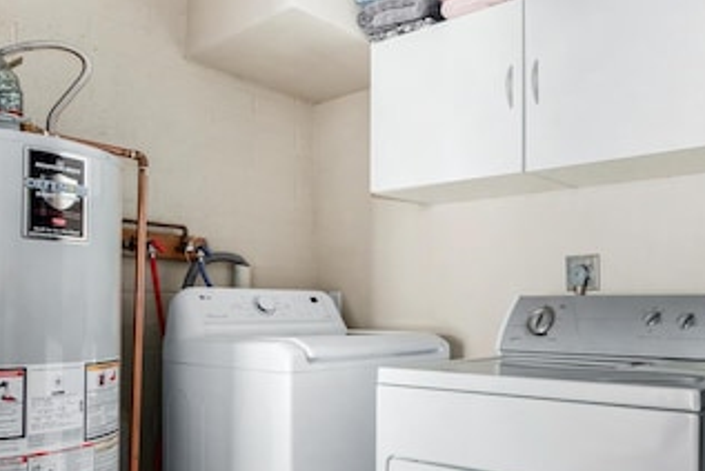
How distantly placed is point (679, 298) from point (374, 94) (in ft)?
4.14

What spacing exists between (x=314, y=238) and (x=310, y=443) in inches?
51.3

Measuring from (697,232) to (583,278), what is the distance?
1.31ft

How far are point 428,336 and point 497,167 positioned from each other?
732 mm

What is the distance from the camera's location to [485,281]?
239 centimetres

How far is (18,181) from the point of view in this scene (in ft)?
5.84

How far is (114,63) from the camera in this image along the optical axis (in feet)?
8.69

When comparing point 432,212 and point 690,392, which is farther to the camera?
point 432,212

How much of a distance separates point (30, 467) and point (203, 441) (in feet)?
1.97

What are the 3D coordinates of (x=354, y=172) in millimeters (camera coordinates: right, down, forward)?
(32, -272, 2964)

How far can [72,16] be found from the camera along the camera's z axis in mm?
2577

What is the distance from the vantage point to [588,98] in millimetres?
1771

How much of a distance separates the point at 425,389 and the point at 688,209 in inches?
39.7

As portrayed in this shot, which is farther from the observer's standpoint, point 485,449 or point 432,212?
point 432,212

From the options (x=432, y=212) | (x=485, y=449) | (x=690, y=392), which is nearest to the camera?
(x=690, y=392)

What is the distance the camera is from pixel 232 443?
2.12 m

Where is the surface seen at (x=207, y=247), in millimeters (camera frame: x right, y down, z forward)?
(-543, 61, 2745)

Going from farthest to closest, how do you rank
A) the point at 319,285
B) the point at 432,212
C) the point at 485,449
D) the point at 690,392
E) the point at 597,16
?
the point at 319,285
the point at 432,212
the point at 597,16
the point at 485,449
the point at 690,392

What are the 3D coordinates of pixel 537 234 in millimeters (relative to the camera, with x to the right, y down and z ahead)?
(664, -4, 2242)

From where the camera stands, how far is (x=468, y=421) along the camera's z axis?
1474 mm

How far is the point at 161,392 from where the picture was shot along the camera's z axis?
2621mm

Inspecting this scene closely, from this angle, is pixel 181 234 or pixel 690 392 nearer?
pixel 690 392

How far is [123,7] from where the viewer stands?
2.70 metres
